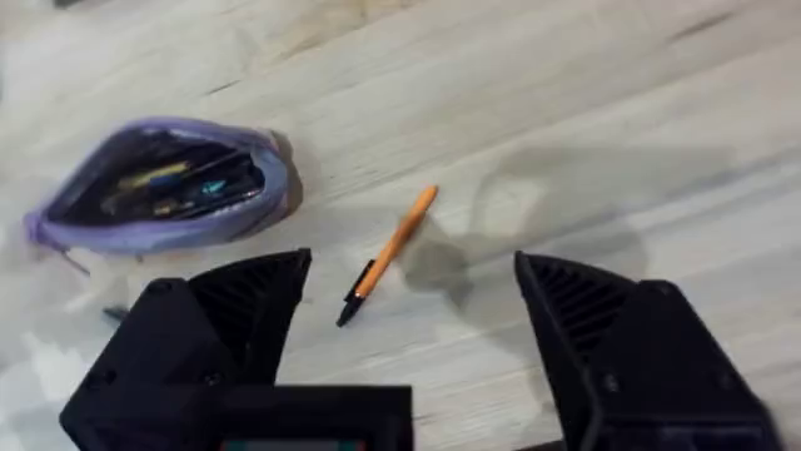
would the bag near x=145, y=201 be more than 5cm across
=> yes
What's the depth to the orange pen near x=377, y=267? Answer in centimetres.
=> approximately 39.5cm
